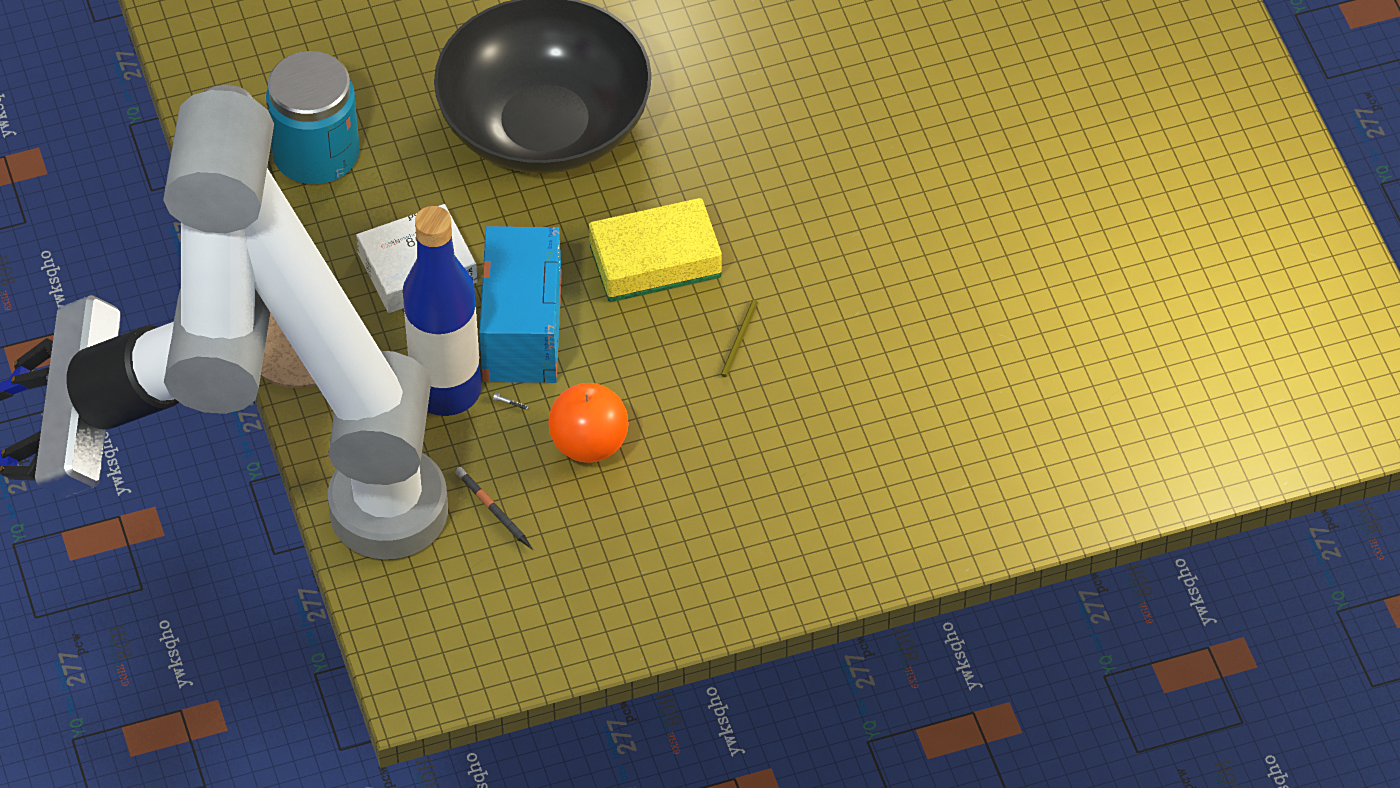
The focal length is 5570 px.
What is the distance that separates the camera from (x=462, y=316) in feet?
15.29

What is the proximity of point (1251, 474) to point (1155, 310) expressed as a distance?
0.19m

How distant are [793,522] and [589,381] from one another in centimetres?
22.9

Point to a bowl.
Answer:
[542, 84]

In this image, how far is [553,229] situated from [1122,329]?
49.8 centimetres

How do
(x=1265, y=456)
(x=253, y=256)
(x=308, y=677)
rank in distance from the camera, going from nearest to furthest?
1. (x=253, y=256)
2. (x=1265, y=456)
3. (x=308, y=677)

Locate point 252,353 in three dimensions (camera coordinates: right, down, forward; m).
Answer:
(-0.356, -0.032, 4.430)

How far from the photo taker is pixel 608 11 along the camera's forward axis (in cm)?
495.0

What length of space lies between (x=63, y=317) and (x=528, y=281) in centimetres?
41.4

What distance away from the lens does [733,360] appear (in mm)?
4787

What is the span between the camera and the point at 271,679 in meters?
5.58

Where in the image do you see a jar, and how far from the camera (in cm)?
(312, 117), 483.5 cm

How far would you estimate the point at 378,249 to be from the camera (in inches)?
190.20

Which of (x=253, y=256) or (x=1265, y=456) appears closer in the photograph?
(x=253, y=256)

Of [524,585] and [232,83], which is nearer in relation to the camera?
[524,585]

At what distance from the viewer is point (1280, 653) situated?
18.307 feet

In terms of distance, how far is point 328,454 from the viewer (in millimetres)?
4565

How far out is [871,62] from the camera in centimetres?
498.8

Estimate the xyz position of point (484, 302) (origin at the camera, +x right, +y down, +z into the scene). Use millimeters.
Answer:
(-183, -78, 4742)
